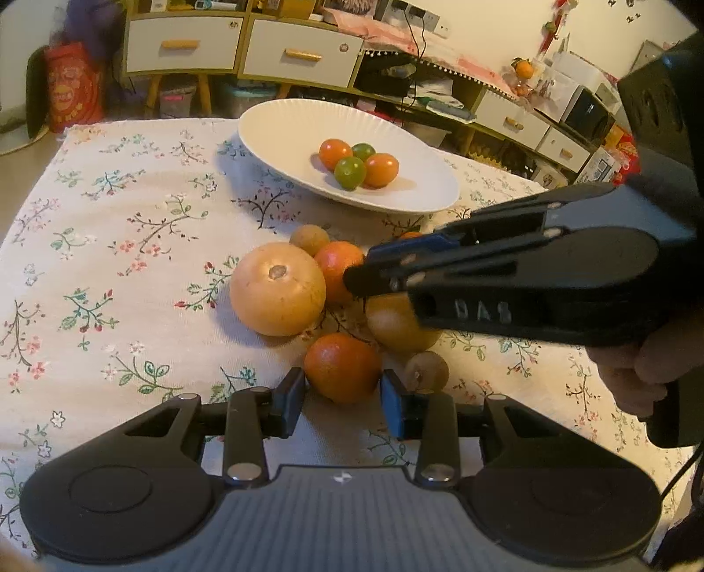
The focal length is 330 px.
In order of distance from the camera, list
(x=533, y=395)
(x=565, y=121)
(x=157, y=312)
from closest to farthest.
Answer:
(x=157, y=312)
(x=533, y=395)
(x=565, y=121)

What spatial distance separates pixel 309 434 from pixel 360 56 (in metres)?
1.144

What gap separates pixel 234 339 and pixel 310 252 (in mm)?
72

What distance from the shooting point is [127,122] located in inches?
11.03

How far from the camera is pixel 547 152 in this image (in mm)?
1346

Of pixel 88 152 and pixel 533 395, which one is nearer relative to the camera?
pixel 533 395

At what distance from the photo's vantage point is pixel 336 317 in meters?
0.198

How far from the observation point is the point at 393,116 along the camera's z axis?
110.2cm

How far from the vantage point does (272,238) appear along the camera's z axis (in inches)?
9.04

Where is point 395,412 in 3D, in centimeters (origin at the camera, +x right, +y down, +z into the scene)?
(1.8, 3.8, 10.8)

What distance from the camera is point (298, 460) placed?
14.2cm

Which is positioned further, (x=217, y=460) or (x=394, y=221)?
(x=394, y=221)

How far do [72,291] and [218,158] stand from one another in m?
0.179

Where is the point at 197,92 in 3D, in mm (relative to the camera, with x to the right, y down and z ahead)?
(-505, -731, 893)

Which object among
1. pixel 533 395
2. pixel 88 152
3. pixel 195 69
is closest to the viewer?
pixel 533 395

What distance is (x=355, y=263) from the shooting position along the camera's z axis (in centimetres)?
18.6

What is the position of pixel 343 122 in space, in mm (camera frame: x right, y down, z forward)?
(2, -205, 336)

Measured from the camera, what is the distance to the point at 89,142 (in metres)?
0.237

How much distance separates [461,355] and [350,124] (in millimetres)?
280

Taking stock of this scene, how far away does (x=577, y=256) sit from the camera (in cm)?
7.2

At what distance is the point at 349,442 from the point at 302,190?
0.202 metres

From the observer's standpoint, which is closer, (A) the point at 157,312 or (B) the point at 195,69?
(A) the point at 157,312

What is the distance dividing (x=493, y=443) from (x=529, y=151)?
1.817 m
